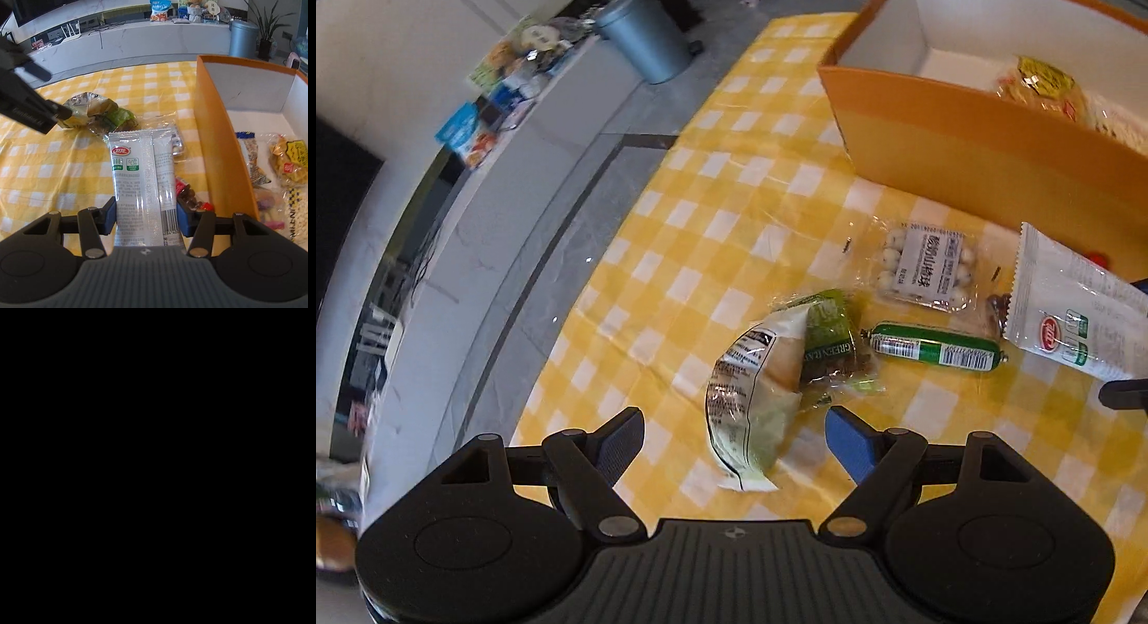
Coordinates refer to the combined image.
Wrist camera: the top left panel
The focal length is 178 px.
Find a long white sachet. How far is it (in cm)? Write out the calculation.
Pixel: (143, 165)
Edge pixels: (114, 190), (174, 186)
Size in pixels = sqrt((174 - 114)**2 + (190 - 186)**2) = 60 px
Actual size ~ 4.5 cm
Depth = focal length * actual size / size in pixels = 178 * 4.5 / 60 = 13.3 cm
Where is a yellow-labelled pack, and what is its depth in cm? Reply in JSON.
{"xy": [292, 161], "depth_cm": 20.0}
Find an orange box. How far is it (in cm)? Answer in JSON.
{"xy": [219, 147], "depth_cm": 17.2}
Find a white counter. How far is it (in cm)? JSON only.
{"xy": [126, 35], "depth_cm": 124.8}
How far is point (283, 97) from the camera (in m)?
0.267
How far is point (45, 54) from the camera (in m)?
1.281
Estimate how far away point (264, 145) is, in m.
0.257
